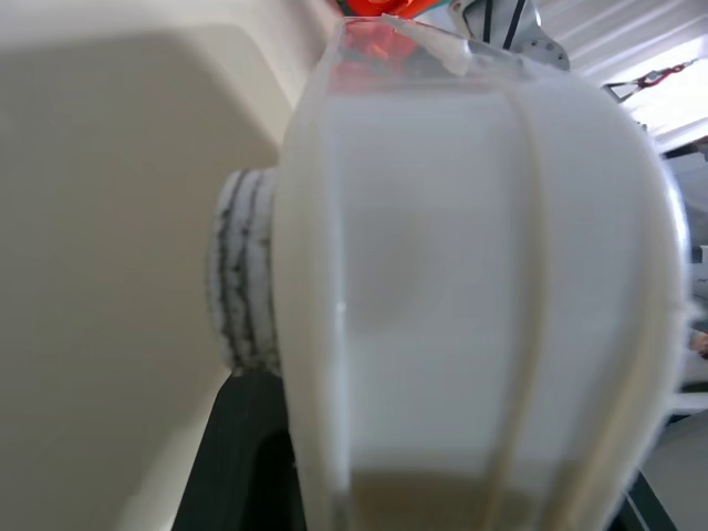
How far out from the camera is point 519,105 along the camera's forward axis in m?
0.081

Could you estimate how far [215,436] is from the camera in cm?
6.9

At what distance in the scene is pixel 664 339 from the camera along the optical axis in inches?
2.74

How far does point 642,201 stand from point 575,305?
2.3 centimetres

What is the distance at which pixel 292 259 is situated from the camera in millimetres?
72

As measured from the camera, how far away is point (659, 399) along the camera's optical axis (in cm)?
6.9

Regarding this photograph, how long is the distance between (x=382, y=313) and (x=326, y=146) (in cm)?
3.0

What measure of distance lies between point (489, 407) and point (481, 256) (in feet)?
0.081

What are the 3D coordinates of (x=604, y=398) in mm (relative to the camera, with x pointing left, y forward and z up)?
(-42, 72, -22)

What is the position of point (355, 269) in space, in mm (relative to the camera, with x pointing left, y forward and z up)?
(0, 70, 0)

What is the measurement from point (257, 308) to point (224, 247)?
12 mm

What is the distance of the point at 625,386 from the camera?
7.1 cm

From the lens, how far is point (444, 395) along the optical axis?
7.0 cm

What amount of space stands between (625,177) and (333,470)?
0.234 ft

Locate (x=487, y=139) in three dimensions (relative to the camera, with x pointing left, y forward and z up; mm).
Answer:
(-24, 77, 23)

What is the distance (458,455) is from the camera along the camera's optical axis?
0.236 feet

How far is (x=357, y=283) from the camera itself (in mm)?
70
